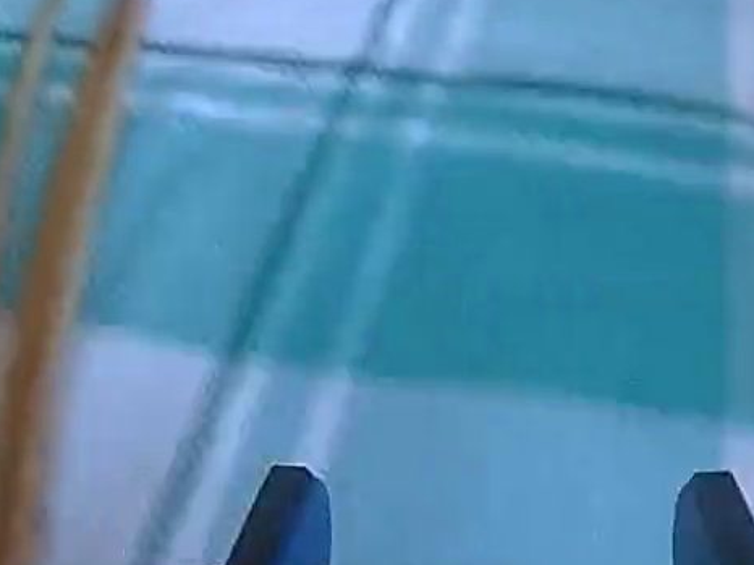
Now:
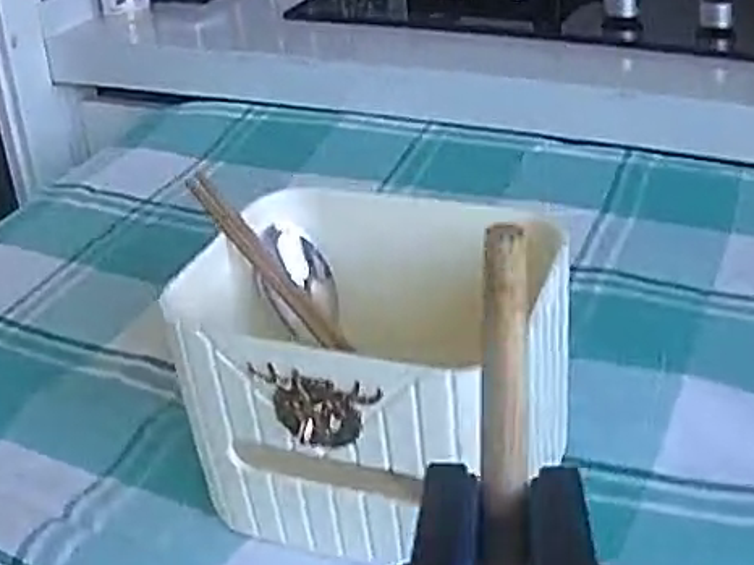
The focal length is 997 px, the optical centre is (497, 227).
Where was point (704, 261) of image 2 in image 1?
out of view
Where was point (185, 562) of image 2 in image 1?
out of view
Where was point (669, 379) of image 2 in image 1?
out of view
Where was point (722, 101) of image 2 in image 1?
out of view
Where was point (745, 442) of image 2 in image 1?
out of view
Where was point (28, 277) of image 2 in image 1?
out of view
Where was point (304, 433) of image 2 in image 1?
out of view
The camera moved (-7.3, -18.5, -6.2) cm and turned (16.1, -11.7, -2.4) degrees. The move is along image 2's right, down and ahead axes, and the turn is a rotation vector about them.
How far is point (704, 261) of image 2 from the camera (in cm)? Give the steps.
In image 1: out of view, so can't triangulate
Estimated depth ≈ 65.9 cm
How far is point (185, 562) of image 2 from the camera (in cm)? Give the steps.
In image 1: out of view, so can't triangulate
Estimated depth ≈ 44.2 cm
